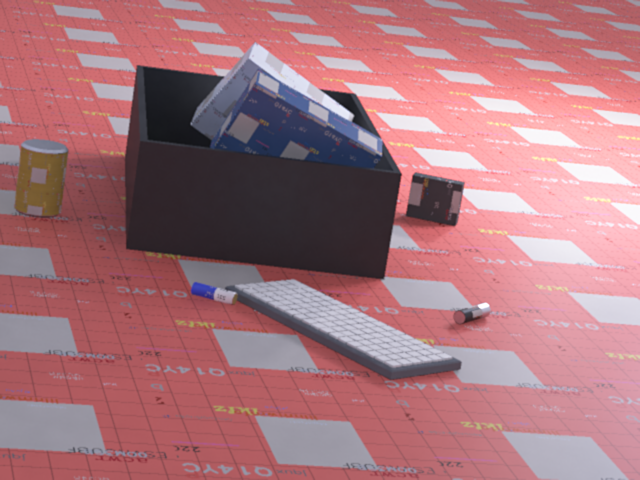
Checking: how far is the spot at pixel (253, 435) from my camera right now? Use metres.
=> 2.25 meters
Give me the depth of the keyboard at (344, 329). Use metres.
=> 2.64 meters
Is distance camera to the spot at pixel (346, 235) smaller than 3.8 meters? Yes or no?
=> yes
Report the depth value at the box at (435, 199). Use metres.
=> 3.36 meters
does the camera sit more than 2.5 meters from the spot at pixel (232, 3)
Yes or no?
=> yes
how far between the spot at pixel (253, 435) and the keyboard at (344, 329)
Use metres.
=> 0.42 meters
